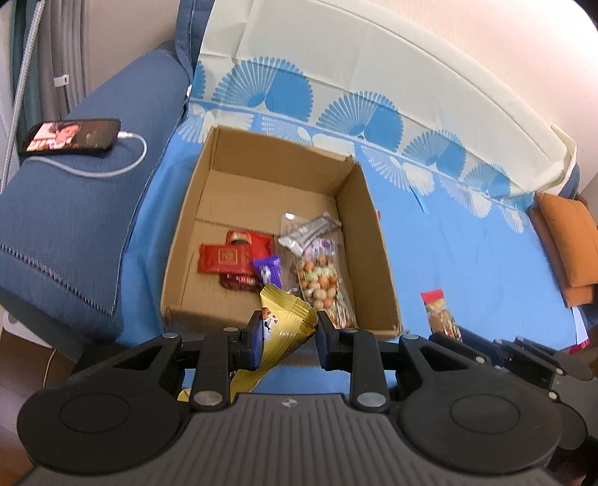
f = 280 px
How long is the red-ended snack near (216, 258) please?
Approx. 3.0 in.
I'd like to know which is nearer the camera: the cardboard box near (247, 179) or the red-ended snack near (216, 258).
The red-ended snack.
